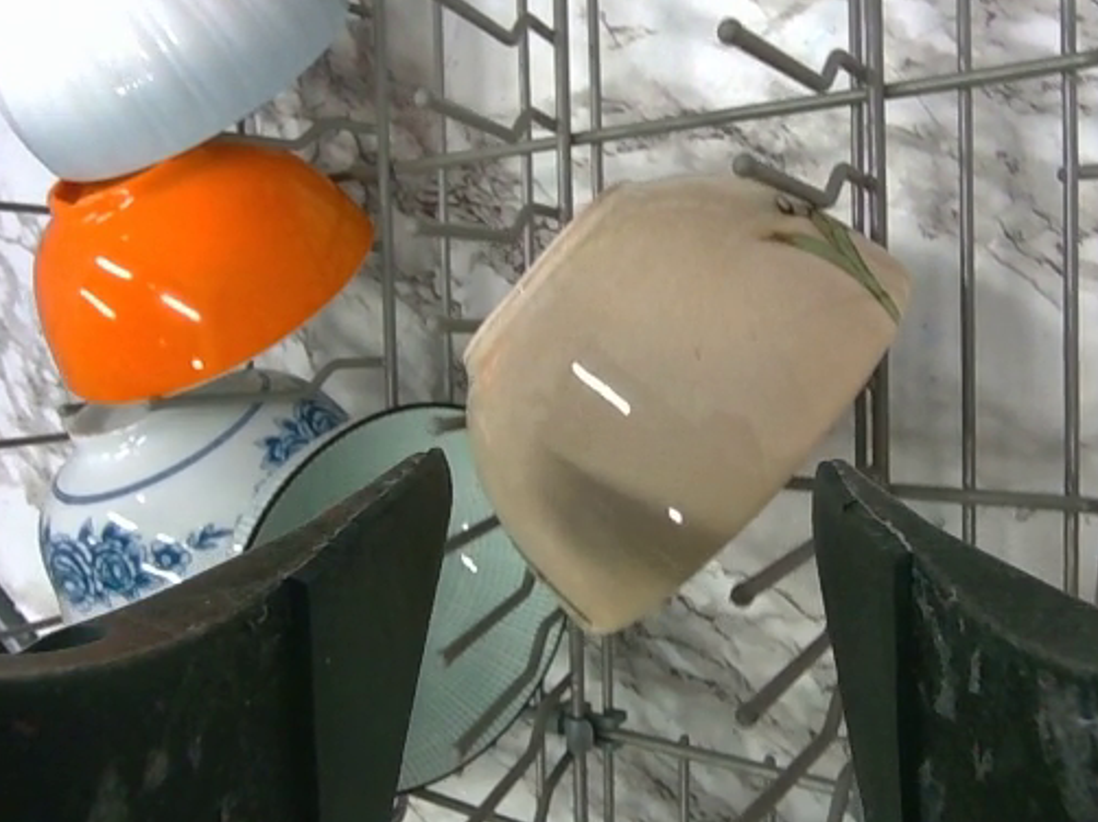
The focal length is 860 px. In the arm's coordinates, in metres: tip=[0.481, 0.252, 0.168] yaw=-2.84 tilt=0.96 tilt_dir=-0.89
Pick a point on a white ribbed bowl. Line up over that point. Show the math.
White ribbed bowl: pixel (152, 12)
Spot straight below the gripper: (657, 472)
Gap right in the picture ≈ -0.170 m
Gap up in the picture ≈ 0.125 m
Picture right, in the arm's axes = (cos(yaw), sin(yaw)) = (cos(-2.84), sin(-2.84)) = (-0.955, -0.297)
Picture up, in the arm's axes = (-sin(yaw), cos(yaw)) = (0.297, -0.955)
Move = gap right × picture right + gap up × picture up = -0.170 × (-0.955, -0.297) + 0.125 × (0.297, -0.955) = (0.199, -0.069) m
Goal = tip + move = (0.481, 0.252) + (0.199, -0.069) = (0.680, 0.183) m
Distance to move = √(0.199² + (-0.069)²) = 0.211 m
Lined up to begin with (within 0.02 m)? 0.211 ≥ 0.02, so no
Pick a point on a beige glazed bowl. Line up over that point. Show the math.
Beige glazed bowl: pixel (676, 383)
Spot straight below the gripper: (657, 472)
Gap right in the picture ≈ 0.003 m
Gap up in the picture ≈ 0.017 m
Picture right, in the arm's axes = (cos(yaw), sin(yaw)) = (cos(-2.84), sin(-2.84)) = (-0.955, -0.297)
Picture up, in the arm's axes = (-sin(yaw), cos(yaw)) = (0.297, -0.955)
Move = gap right × picture right + gap up × picture up = 0.003 × (-0.955, -0.297) + 0.017 × (0.297, -0.955) = (0.002, -0.017) m
Goal = tip + move = (0.481, 0.252) + (0.002, -0.017) = (0.483, 0.235) m
Distance to move = √(0.002² + (-0.017)²) = 0.017 m
Lined up to begin with (within 0.02 m)? 0.017 < 0.02, so yes
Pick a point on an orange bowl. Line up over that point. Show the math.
Orange bowl: pixel (195, 263)
Spot straight below the gripper: (657, 472)
Gap right in the picture ≈ -0.178 m
Gap up in the picture ≈ 0.054 m
Picture right, in the arm's axes = (cos(yaw), sin(yaw)) = (cos(-2.84), sin(-2.84)) = (-0.955, -0.297)
Picture up, in the arm's axes = (-sin(yaw), cos(yaw)) = (0.297, -0.955)
Move = gap right × picture right + gap up × picture up = -0.178 × (-0.955, -0.297) + 0.054 × (0.297, -0.955) = (0.186, 0.001) m
Goal = tip + move = (0.481, 0.252) + (0.186, 0.001) = (0.667, 0.253) m
Distance to move = √(0.186² + 0.001²) = 0.186 m
Lined up to begin with (within 0.02 m)? 0.186 ≥ 0.02, so no
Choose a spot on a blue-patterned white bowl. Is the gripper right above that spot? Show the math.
Blue-patterned white bowl: pixel (152, 492)
Spot straight below the gripper: (657, 472)
Gap right in the picture ≈ -0.190 m
Gap up in the picture ≈ -0.017 m
Picture right, in the arm's axes = (cos(yaw), sin(yaw)) = (cos(-2.84), sin(-2.84)) = (-0.955, -0.297)
Picture up, in the arm's axes = (-sin(yaw), cos(yaw)) = (0.297, -0.955)
Move = gap right × picture right + gap up × picture up = -0.190 × (-0.955, -0.297) + (-0.017) × (0.297, -0.955) = (0.176, 0.073) m
Goal = tip + move = (0.481, 0.252) + (0.176, 0.073) = (0.657, 0.325) m
Distance to move = √(0.176² + 0.073²) = 0.191 m
Lined up (within 0.02 m)? 0.191 ≥ 0.02, so no
